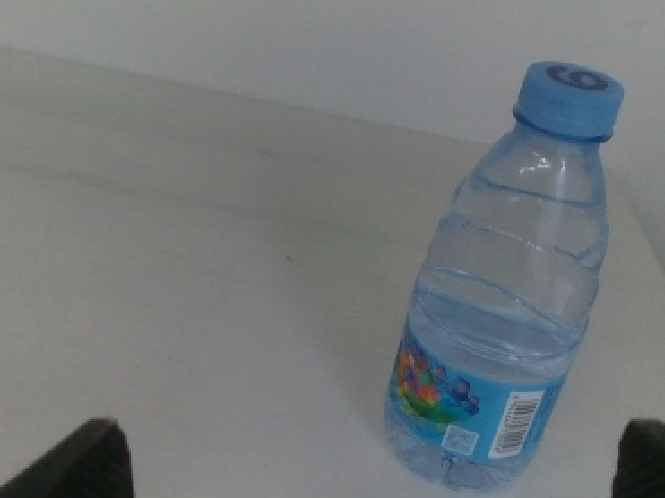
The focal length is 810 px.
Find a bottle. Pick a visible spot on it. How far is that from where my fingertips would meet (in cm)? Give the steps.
Where the fingertips would meet: pixel (380, 470), depth ~ 11.9 cm
Bottle: pixel (504, 292), depth ~ 26.7 cm
Ahead = object depth - fingertip depth = 26.7 - 11.9 = 14.8 cm
Right of the fingertips ~ 4.9 cm
Down from the fingertips ~ -1.9 cm
Total distance = sqrt(ahead**2 + right**2 + down**2) = sqrt(14.8**2 + 4.9**2 + (-1.9)**2) = 15.7 cm
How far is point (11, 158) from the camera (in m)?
0.47
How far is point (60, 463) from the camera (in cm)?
9.9
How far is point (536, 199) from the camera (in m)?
0.26
